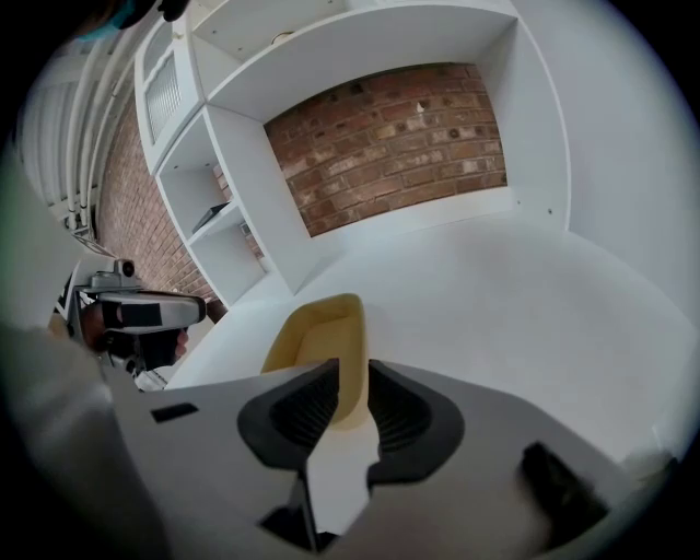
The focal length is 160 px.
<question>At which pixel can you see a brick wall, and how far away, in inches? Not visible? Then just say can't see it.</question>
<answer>(384, 137), 17.2 inches</answer>
